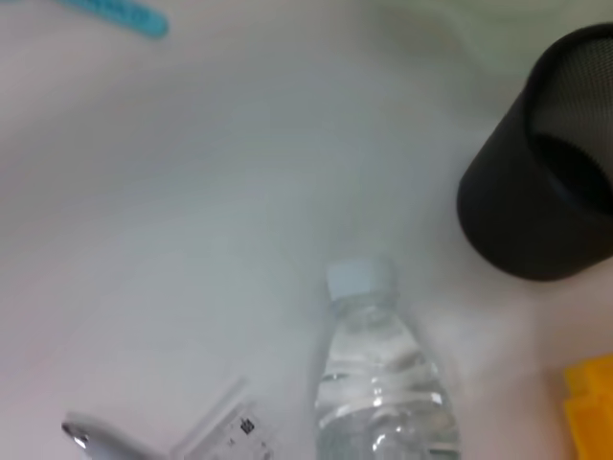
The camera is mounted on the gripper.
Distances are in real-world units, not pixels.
Straight-line distance, pixel (324, 153) to pixel (423, 410): 14.0 cm.
The Euclidean distance from pixel (471, 246) to pixel (464, 42) measures 11.9 cm.
Of pixel (423, 410) and pixel (324, 153), the shallower in depth is pixel (423, 410).
From where the picture was taken, pixel (471, 246) is about 30.0 cm away.
